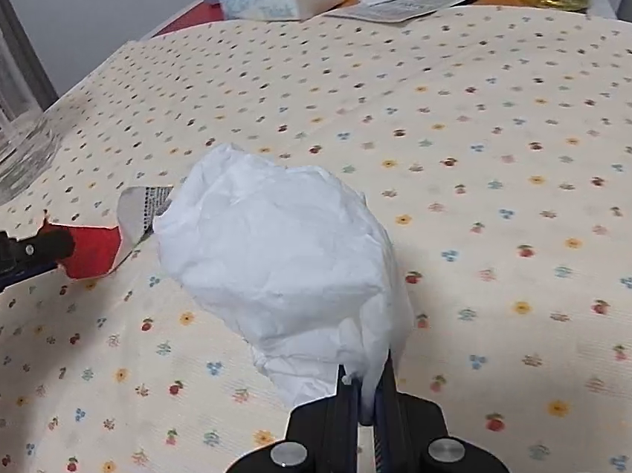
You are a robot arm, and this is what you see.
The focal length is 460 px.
* **the white tissue @ column 282, row 251 width estimate:** 4.8 centimetres.
* **estimated depth of the white tissue @ column 282, row 251:** 11.4 centimetres.
